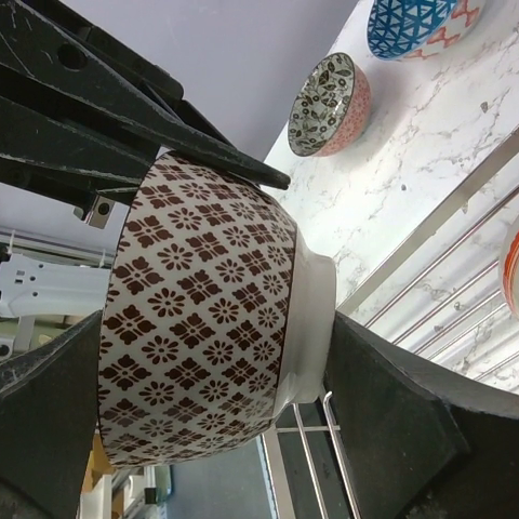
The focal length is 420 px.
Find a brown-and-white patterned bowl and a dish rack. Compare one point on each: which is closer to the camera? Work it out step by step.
Brown-and-white patterned bowl: pixel (220, 310), depth: about 11.2 cm
Dish rack: pixel (446, 345), depth: about 33.6 cm
Depths: 11.2 < 33.6
Closer: brown-and-white patterned bowl
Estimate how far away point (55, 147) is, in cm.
14.0
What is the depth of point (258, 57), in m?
0.646
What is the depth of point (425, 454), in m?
0.073
